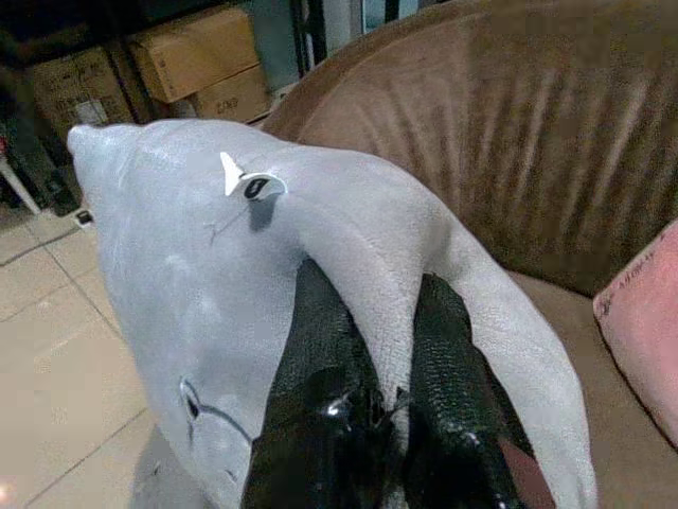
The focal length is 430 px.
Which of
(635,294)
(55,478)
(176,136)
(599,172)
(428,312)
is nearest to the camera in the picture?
(428,312)

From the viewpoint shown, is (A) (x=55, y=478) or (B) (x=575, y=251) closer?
(B) (x=575, y=251)

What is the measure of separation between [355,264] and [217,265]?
65mm

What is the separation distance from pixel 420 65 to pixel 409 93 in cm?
4.1

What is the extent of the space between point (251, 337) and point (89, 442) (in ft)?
3.414

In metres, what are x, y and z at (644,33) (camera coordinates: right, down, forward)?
(0.359, -0.259, 0.507)

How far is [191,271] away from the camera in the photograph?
136 millimetres

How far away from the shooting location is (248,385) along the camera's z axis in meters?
0.113

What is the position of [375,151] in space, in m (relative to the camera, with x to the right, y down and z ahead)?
(0.047, -0.137, 0.583)

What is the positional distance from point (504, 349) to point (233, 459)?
0.265 feet

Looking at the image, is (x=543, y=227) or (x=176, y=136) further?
(x=543, y=227)

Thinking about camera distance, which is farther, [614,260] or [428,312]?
[614,260]

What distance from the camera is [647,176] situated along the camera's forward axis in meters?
0.525

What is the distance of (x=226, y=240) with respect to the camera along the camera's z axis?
120 mm

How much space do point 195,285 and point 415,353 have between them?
0.297 ft

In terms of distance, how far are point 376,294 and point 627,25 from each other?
628 millimetres

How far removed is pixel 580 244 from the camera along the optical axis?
589mm

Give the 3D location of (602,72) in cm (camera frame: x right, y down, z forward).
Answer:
(32.2, -22.1, 52.6)

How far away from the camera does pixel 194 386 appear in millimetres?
133

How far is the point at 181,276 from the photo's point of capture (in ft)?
0.464

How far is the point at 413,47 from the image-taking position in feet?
1.898

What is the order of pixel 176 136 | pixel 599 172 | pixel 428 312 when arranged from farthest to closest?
pixel 599 172 → pixel 176 136 → pixel 428 312

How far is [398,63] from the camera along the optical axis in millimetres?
574
